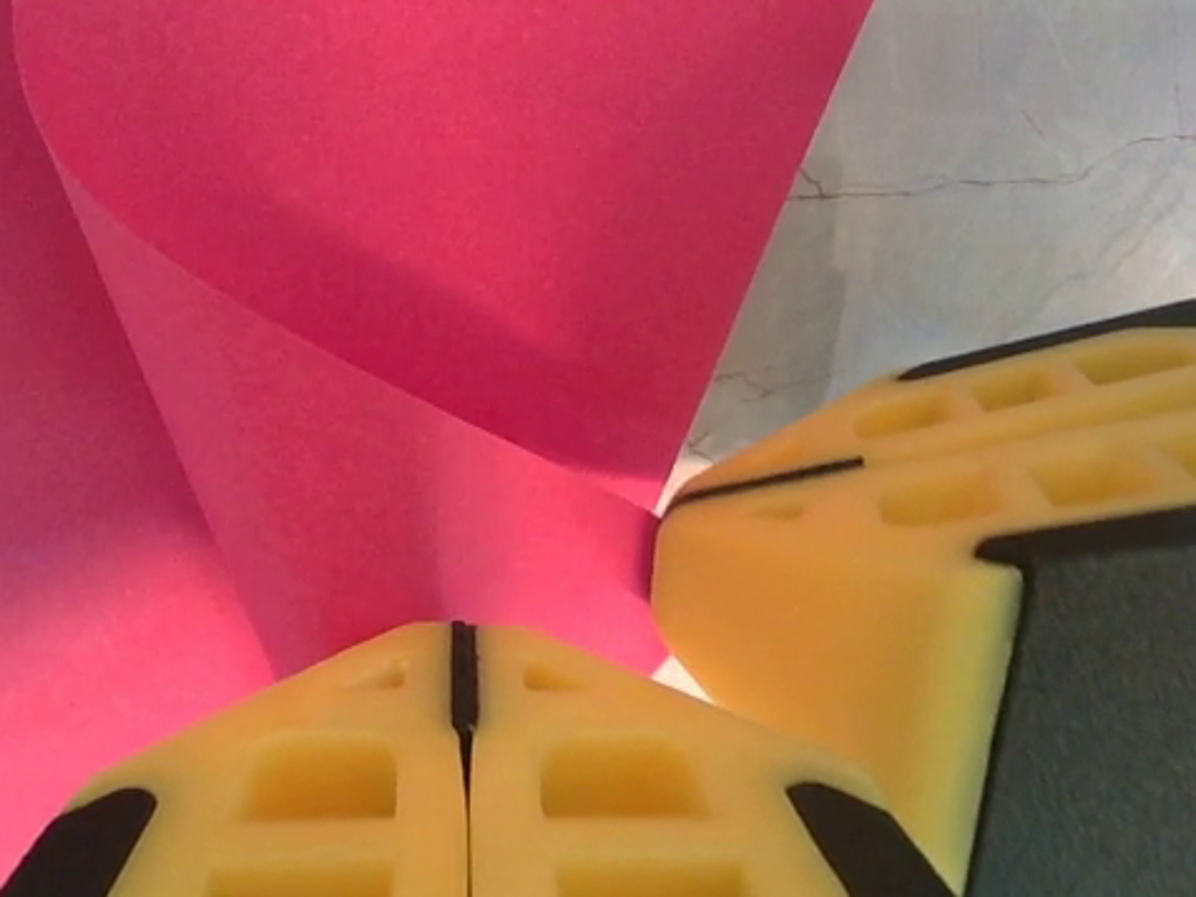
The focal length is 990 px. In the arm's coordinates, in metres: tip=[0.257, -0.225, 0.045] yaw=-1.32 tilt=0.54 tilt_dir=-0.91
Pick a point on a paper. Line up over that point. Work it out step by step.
Paper: pixel (408, 46)
Where the gripper would land: (413, 622)
Offset right in the image ≈ 0.009 m
Offset up in the image ≈ 0.058 m
Image right, in the arm's axes = (cos(yaw), sin(yaw)) = (cos(-1.32), sin(-1.32)) = (0.248, -0.969)
Image up, in the arm's axes = (-sin(yaw), cos(yaw)) = (0.969, 0.248)
Move = offset right × image right + offset up × image up = 0.009 × (0.248, -0.969) + 0.058 × (0.969, 0.248) = (0.058, 0.006) m
Goal = tip + move = (0.257, -0.225) + (0.058, 0.006) = (0.315, -0.219) m
Length of the move = √(0.058² + 0.006²) = 0.058 m
Lined up before the move (within 0.02 m)? 0.058 ≥ 0.02, so no
